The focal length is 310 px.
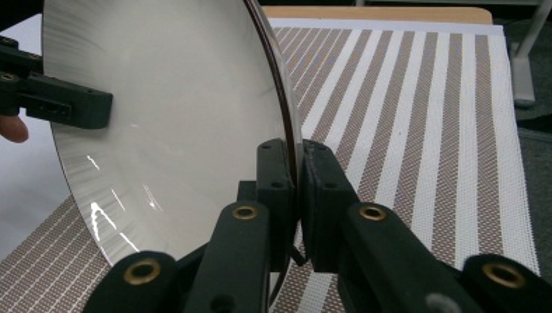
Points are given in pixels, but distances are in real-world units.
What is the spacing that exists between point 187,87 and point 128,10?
0.05 metres

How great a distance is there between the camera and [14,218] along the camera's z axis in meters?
0.22

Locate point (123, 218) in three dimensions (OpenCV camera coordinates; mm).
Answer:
(-92, 37, 181)

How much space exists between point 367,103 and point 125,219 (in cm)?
20.2

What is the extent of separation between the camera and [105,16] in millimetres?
155

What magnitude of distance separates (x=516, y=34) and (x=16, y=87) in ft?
6.33

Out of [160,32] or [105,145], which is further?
[105,145]

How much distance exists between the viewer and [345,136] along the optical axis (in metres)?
0.23

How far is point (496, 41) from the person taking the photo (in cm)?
29.8

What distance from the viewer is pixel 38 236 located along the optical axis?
20.7cm

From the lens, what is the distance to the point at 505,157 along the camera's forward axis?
0.20m

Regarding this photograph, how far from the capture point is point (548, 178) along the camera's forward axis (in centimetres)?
100.0

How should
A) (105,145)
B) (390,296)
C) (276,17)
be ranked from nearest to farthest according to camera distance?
1. (390,296)
2. (105,145)
3. (276,17)

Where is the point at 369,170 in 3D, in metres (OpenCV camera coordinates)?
(0.063, 0.010, 0.209)

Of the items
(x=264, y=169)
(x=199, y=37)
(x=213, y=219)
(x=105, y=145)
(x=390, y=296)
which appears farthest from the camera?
(x=105, y=145)

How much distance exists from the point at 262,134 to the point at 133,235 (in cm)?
11.2

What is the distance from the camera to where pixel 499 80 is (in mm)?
258

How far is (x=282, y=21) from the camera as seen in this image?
0.40 m

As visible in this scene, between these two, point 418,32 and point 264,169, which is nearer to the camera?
point 264,169

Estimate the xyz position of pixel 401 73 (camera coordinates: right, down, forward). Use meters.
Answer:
(0.114, -0.075, 0.280)

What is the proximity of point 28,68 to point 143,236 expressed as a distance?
120mm

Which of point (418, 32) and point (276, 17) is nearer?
point (418, 32)

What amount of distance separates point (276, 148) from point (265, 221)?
0.04 meters
